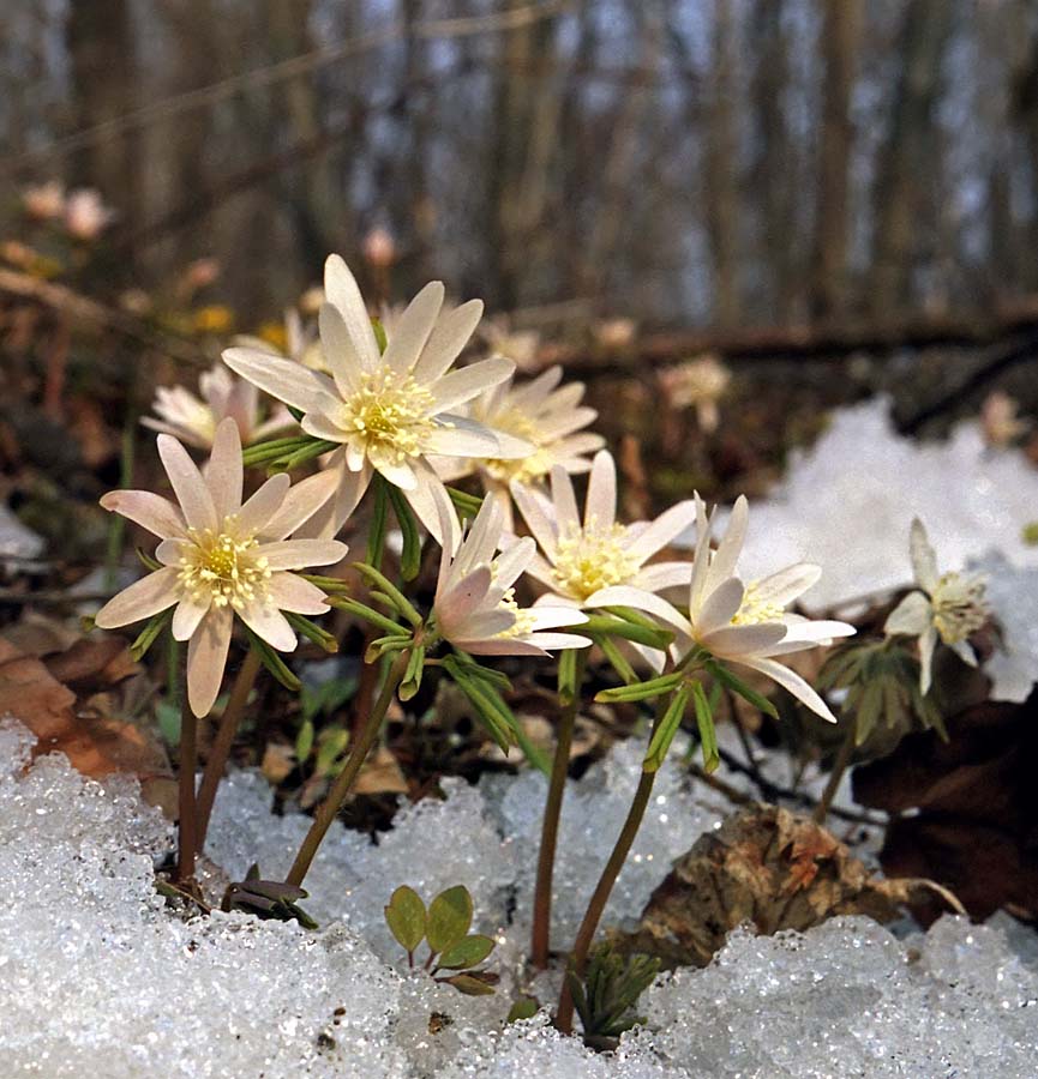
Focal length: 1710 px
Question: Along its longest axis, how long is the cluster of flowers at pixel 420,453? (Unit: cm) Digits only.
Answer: 9

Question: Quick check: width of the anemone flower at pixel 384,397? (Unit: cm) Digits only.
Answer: 4

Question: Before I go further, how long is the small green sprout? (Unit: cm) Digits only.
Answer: 2

